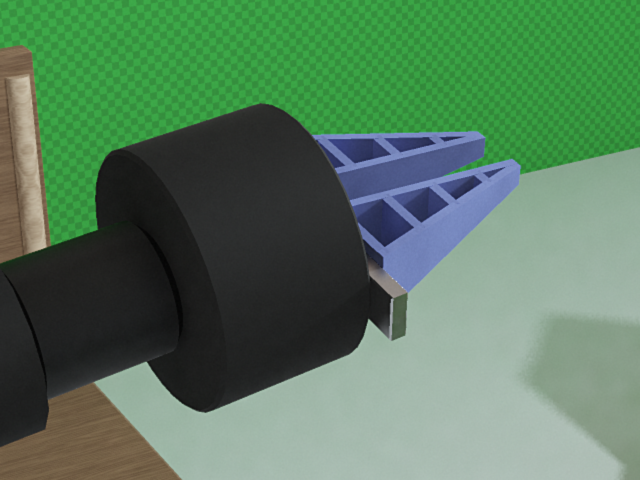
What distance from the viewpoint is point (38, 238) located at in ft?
6.356

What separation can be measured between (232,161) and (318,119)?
3.071 metres

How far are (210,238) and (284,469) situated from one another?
7.269 feet

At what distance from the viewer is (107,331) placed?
1.514 feet

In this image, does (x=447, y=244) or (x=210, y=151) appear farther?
(x=447, y=244)

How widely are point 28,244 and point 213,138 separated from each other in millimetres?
1495

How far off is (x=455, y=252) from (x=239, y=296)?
2993 mm

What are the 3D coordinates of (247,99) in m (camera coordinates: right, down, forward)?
(-0.152, -0.295, 3.430)

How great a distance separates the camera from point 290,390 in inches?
113.67

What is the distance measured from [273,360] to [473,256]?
116.44 inches

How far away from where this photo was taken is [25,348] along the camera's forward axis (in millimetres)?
443

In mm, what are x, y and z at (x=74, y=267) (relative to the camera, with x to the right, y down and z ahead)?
(-69, 8, 462)

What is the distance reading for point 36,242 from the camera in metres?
1.938

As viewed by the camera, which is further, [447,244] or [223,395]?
[447,244]

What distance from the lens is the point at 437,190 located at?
515mm

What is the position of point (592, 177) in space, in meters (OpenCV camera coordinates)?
(0.637, -0.146, 3.820)

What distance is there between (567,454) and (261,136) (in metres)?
2.252

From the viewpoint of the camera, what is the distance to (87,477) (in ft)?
5.717

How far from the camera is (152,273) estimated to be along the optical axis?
46.8 cm

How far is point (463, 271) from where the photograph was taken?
334.2 cm
